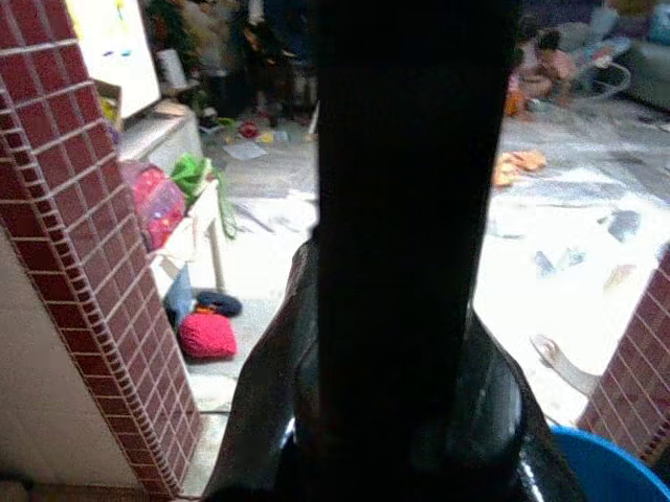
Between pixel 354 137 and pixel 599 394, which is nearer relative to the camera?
pixel 354 137

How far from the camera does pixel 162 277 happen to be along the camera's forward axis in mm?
885

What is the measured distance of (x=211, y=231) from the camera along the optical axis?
47.15 inches

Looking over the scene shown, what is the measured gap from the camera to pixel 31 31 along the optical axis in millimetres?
470

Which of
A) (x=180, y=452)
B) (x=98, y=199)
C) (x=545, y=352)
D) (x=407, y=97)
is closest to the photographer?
(x=407, y=97)

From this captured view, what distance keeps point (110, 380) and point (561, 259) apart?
1366 millimetres

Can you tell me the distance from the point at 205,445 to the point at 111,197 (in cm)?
60.0

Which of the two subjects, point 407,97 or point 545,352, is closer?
point 407,97

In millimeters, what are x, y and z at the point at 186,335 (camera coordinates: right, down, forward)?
(-394, 229, 1117)

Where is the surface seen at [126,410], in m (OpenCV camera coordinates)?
(-0.346, 0.267, 0.697)

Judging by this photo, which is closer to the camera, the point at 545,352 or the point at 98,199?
the point at 98,199

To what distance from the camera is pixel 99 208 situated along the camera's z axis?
59.2 centimetres

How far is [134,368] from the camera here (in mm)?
686

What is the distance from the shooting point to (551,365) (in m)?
1.082

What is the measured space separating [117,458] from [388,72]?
3.090 feet

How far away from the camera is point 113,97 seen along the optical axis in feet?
3.255

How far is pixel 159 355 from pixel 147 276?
152mm

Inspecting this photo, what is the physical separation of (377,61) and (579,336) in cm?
131.3

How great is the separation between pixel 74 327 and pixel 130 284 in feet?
0.335

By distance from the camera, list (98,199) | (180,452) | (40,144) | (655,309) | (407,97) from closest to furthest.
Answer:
(407,97) → (40,144) → (98,199) → (655,309) → (180,452)

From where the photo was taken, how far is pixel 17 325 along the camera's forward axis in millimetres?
615

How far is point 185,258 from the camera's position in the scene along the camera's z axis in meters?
0.985

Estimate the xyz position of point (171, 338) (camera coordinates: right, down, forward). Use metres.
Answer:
(-0.320, 0.175, 0.821)
